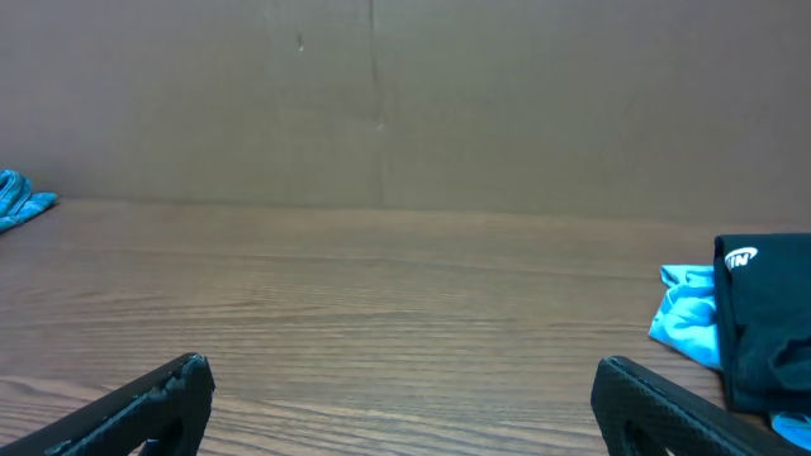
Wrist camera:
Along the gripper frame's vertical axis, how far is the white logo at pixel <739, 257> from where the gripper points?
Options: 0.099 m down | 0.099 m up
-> 0.099 m down
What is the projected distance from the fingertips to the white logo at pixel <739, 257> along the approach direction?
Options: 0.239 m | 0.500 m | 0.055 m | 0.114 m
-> 0.239 m
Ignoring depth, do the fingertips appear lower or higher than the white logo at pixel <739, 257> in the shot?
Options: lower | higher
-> lower
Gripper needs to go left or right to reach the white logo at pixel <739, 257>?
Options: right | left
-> right
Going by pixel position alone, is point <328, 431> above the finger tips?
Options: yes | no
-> no
